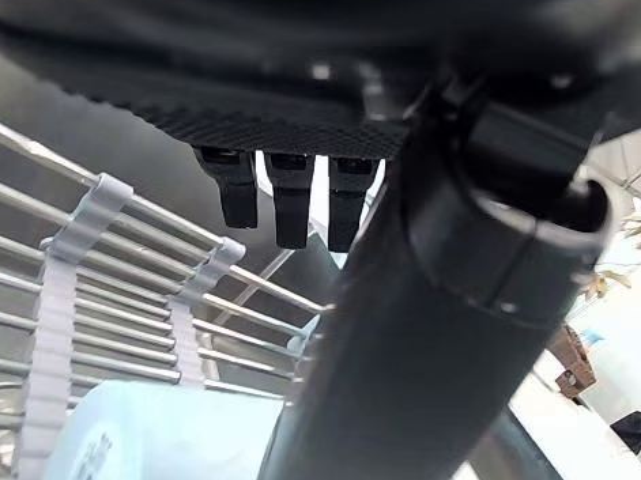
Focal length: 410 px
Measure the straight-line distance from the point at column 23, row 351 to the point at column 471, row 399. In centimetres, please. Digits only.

26.6

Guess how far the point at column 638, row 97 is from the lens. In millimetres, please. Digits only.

50

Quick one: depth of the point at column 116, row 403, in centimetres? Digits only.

16.0

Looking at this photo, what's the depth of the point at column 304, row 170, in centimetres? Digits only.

13.4

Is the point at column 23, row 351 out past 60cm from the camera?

no

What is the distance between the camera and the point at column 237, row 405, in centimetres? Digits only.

18.0

